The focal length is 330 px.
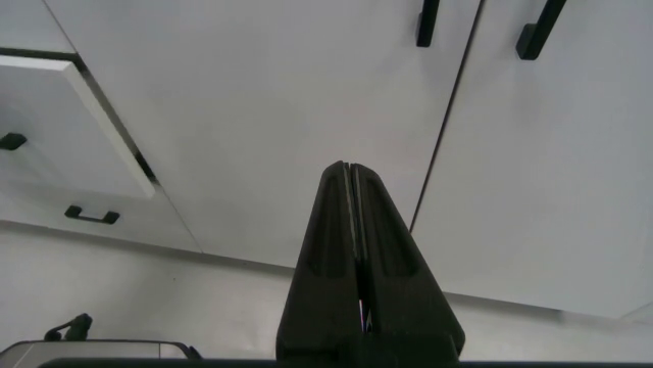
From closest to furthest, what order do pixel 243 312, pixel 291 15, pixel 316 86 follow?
1. pixel 291 15
2. pixel 316 86
3. pixel 243 312

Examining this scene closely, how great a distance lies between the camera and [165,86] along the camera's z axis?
36.7 cm

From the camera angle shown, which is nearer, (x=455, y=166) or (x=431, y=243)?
(x=455, y=166)

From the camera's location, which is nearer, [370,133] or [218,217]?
[370,133]

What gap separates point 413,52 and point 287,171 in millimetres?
220

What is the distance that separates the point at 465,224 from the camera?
1.514 feet

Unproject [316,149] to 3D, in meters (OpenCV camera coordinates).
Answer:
(-0.009, -0.040, 0.406)

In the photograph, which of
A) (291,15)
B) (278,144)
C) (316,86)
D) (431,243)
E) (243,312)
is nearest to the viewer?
(291,15)

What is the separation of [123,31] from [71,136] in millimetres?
224

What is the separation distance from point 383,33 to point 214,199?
36.0cm

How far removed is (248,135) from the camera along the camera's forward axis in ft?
1.330

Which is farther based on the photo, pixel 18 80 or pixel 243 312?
pixel 243 312

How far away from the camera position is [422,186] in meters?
0.423

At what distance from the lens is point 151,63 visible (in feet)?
1.140

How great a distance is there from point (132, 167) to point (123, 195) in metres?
0.098

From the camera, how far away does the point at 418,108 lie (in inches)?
13.30

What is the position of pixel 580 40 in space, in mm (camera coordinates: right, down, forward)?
(200, -112, 260)

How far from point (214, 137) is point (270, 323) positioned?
43.5 centimetres

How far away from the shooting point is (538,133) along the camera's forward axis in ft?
1.083

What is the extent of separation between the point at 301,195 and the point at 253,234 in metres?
0.158

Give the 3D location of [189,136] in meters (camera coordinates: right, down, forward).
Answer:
(-0.171, -0.059, 0.423)

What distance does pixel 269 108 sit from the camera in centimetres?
37.0

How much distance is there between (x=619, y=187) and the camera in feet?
1.186
